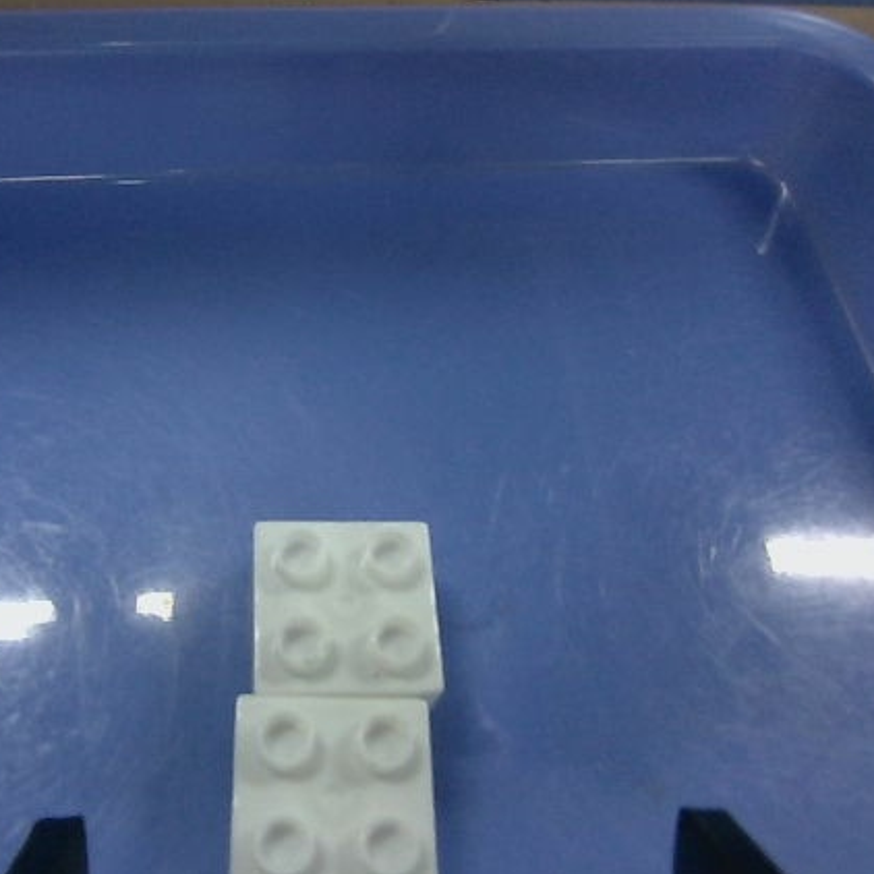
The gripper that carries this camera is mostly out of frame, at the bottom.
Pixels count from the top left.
Next target the block @ (334, 773): what gripper-frame move gets the fingertips there? (Unit: millimeters) Positive means left and down and forward.
Answer: (+7, -12, -4)
What's the remaining forward stroke to the shallow rectangular blue plastic tray @ (587, 290)? (Unit: millimeters)
Answer: 83
Horizontal and vertical move so the jaws point at the shallow rectangular blue plastic tray @ (587, 290)? (Unit: millimeters) Positive means left and down.
Answer: (-56, -97)
